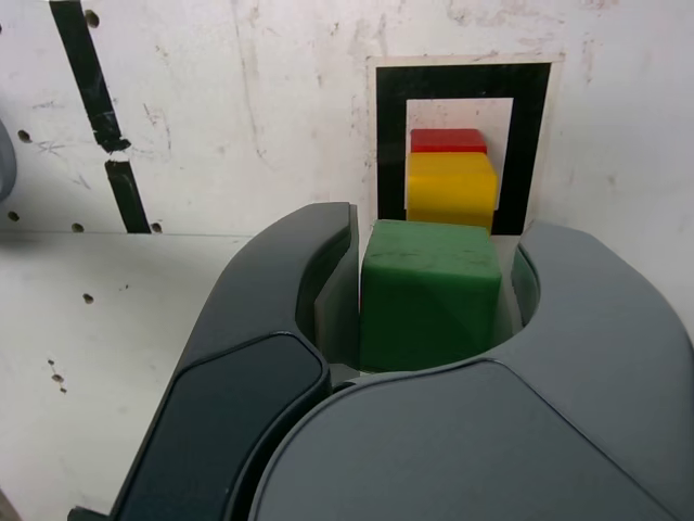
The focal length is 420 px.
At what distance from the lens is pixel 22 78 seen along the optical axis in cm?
27.1

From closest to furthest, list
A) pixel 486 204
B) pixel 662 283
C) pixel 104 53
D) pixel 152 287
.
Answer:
pixel 486 204 < pixel 104 53 < pixel 662 283 < pixel 152 287

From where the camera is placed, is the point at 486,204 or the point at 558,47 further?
the point at 558,47

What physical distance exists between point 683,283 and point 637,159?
0.330ft

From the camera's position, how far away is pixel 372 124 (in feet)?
0.856

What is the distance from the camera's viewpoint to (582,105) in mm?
241

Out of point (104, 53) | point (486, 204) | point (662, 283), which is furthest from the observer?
point (662, 283)

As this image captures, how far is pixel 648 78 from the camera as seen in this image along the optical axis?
231 mm

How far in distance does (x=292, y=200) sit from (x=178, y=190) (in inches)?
3.23

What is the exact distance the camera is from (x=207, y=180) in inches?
11.51

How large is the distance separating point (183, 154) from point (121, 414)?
0.967ft

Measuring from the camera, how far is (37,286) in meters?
0.356

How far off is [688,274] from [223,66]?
0.330 metres

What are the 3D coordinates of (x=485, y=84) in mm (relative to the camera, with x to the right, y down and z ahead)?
(81, -102, 242)

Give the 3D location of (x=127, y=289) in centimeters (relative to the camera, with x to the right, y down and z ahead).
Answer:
(-17.8, 2.3, 34.8)

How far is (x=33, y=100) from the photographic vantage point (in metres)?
0.277

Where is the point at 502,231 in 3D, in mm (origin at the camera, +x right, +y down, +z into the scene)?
(107, -20, 285)

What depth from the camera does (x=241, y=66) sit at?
0.829 feet

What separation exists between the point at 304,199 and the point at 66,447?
42.0 cm

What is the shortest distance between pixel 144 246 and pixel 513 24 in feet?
0.947

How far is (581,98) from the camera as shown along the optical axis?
0.785 ft

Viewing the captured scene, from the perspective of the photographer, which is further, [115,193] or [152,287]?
[152,287]

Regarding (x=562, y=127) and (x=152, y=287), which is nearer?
(x=562, y=127)
